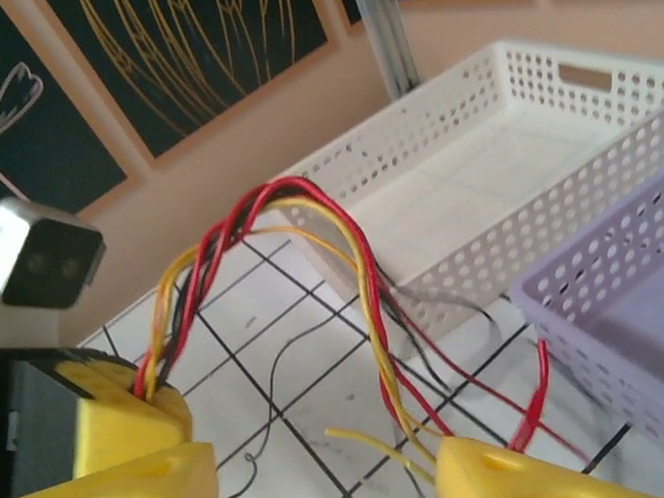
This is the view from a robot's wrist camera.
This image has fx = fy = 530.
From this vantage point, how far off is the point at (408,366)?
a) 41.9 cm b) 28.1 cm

a) 41.9 cm

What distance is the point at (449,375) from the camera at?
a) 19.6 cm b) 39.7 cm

b) 39.7 cm

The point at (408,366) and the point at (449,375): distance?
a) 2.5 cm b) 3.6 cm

b) 3.6 cm

